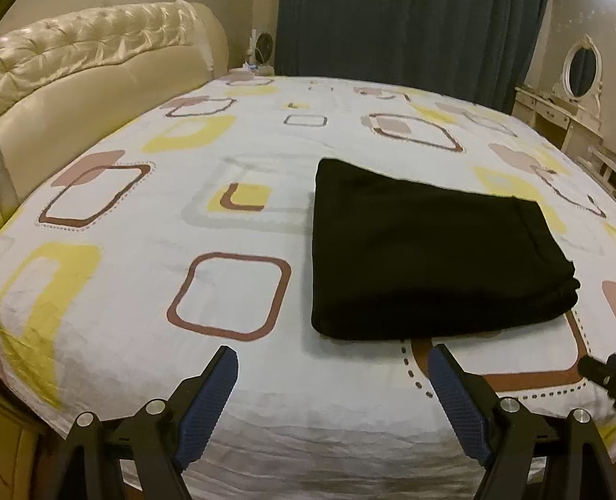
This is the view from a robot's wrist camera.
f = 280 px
camera distance difference the spot at pixel (535, 263) vs the spot at pixel (299, 433):
6.1 cm.
larger camera distance the spot at pixel (140, 308) or the bed at pixel (331, 426):
The spot at pixel (140, 308).
depth to the spot at pixel (244, 114):
74.4 cm.
camera depth of the spot at pixel (263, 219):
35.2 cm.
further back: the spot at pixel (400, 218) or the spot at pixel (158, 211):
The spot at pixel (158, 211).
the bed at pixel (331, 426) ↔ the spot at pixel (535, 263) distance:
26.6 cm.
